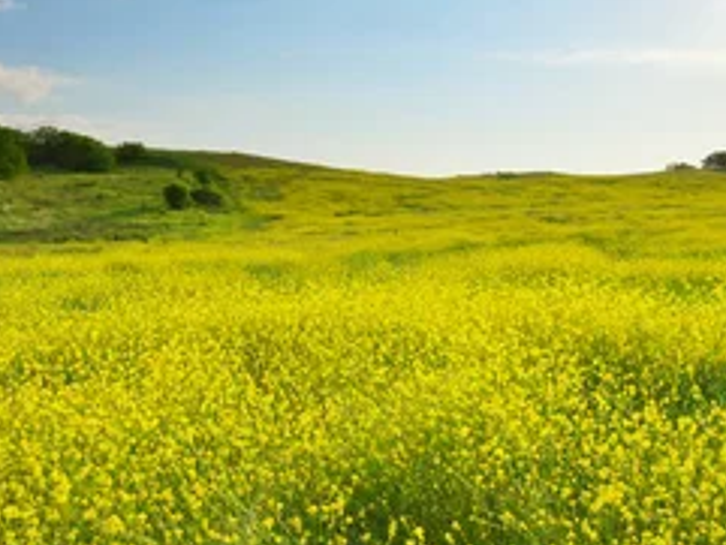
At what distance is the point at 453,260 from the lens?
801 inches

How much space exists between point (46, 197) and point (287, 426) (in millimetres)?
46071

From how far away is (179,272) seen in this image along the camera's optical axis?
65.5 feet

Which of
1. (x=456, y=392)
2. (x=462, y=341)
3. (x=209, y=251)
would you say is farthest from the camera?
(x=209, y=251)

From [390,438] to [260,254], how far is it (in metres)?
18.1

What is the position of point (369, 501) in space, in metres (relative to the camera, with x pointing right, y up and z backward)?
(0.05, -1.35, -5.44)

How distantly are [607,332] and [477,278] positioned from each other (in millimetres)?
7281

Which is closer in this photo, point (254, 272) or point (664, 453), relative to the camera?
point (664, 453)

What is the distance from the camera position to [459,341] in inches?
355

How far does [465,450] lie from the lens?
5408mm

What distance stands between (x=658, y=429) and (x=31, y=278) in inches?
687

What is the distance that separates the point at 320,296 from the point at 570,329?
5083mm

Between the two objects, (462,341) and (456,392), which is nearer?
(456,392)

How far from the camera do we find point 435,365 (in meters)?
8.46

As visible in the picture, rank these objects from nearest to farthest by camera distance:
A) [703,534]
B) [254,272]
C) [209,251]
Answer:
1. [703,534]
2. [254,272]
3. [209,251]

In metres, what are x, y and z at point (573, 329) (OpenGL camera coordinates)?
(2.23, -0.61, -9.51)

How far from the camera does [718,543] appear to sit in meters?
4.00

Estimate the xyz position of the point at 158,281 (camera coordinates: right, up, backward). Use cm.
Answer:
(-391, -18, -1821)

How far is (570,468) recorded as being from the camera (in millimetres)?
5265

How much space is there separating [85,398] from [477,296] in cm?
651

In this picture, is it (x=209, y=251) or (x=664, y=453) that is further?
(x=209, y=251)

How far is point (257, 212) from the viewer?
4953 centimetres

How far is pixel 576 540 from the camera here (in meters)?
4.45
